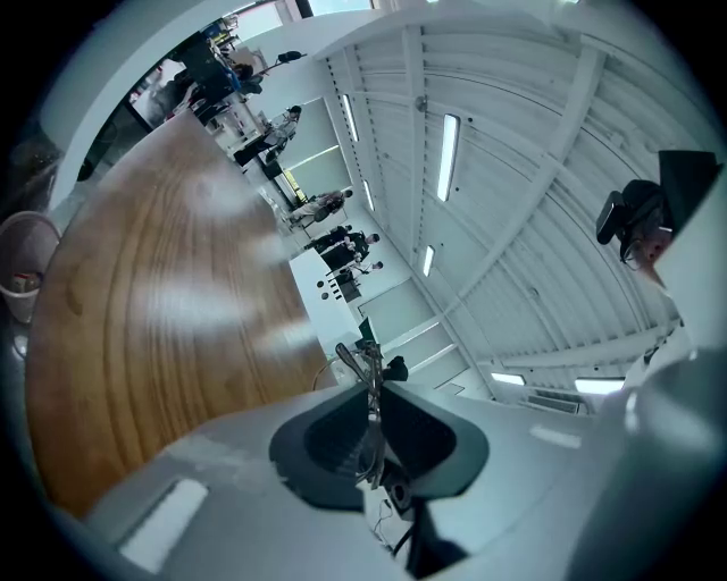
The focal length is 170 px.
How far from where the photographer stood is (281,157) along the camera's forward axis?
380.1 cm

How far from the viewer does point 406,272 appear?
4.554 m

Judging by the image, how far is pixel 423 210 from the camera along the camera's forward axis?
329.2 cm

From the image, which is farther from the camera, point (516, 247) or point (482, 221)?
point (482, 221)

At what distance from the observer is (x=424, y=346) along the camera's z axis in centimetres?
423.1

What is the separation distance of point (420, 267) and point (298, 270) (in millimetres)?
3157

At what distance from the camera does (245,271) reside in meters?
0.347

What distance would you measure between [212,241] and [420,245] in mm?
4427

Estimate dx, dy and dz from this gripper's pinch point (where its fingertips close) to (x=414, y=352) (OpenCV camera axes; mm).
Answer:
(1150, 1427, 4119)

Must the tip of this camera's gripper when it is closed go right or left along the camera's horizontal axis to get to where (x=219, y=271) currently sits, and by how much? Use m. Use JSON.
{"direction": "left", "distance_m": 0.287}

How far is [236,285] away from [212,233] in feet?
0.415

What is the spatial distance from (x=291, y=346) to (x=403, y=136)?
3.684 meters

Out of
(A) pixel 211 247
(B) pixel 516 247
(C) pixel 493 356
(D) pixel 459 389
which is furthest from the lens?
(C) pixel 493 356

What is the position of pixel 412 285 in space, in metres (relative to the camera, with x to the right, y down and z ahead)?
(1.179, -0.258, 4.528)

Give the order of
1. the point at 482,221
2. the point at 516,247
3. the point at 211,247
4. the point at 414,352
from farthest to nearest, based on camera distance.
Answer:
1. the point at 414,352
2. the point at 482,221
3. the point at 516,247
4. the point at 211,247

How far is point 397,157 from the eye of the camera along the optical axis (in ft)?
9.755

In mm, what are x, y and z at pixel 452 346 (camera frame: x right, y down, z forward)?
(2171, 1346, 4117)

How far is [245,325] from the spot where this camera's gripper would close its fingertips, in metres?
0.285

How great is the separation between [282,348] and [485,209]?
270.9cm

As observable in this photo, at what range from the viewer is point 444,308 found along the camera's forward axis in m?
4.296

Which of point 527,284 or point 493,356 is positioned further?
point 493,356

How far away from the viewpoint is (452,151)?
1464 mm

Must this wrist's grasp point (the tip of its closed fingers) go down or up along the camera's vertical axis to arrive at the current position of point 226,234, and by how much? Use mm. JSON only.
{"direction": "up", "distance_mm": 195}

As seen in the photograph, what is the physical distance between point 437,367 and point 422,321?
50.77 inches

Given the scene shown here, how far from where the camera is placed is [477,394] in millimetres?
3780

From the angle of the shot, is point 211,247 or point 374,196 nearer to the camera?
point 211,247

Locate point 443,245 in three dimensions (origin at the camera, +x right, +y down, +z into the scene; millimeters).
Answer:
(1560, -1036, 3363)
